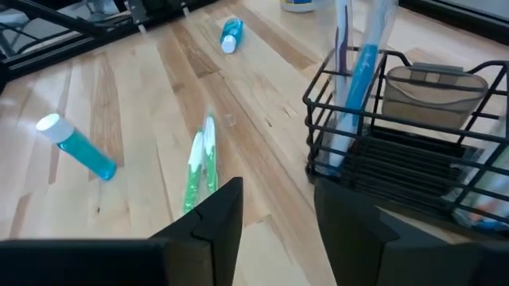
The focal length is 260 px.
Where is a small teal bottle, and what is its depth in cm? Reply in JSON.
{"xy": [53, 126], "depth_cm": 24.5}
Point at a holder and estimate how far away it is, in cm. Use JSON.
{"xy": [417, 162], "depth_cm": 23.5}
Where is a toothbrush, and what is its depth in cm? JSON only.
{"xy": [196, 149], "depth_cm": 29.8}
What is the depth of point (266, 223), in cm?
23.3
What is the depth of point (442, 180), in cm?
17.4
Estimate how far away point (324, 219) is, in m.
0.091
